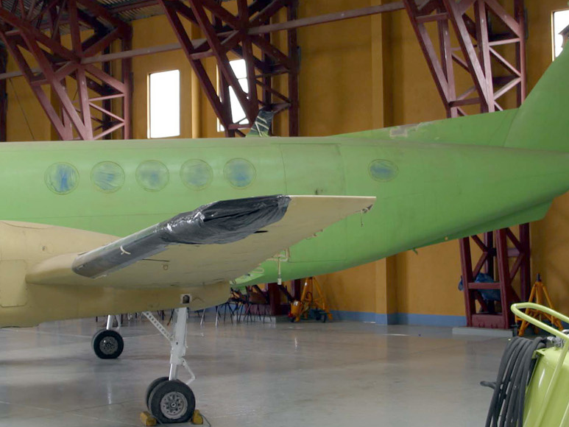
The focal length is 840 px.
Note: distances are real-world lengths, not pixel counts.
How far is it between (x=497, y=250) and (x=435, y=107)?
3975 mm

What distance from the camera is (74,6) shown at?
76.1 ft

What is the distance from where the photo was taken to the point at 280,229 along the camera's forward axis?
20.4 feet

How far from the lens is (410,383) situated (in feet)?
35.8

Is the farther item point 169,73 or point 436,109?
point 169,73

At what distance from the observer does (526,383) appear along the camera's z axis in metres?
5.54

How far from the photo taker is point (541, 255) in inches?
702

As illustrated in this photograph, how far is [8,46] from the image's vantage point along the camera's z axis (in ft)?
73.9

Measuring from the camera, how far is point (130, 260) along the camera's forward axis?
6.87m

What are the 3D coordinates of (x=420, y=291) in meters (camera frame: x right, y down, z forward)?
(3.15, 1.81, 19.61)

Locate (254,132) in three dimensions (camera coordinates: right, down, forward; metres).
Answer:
(-0.53, -1.42, 14.57)

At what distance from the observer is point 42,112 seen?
27.5m

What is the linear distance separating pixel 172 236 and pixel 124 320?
14845 millimetres

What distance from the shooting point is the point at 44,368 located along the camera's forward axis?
12.7 m

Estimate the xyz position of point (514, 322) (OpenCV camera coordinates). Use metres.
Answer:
(4.55, 2.14, 16.79)

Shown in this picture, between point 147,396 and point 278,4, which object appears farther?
point 278,4

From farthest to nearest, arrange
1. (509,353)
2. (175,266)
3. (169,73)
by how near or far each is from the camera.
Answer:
1. (169,73)
2. (175,266)
3. (509,353)

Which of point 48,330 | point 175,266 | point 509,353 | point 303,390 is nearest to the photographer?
point 509,353

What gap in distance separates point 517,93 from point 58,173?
1062 centimetres

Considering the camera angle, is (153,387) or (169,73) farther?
(169,73)

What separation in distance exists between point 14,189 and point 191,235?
5139mm

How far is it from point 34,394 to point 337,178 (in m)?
4.71

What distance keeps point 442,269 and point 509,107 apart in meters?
3.93
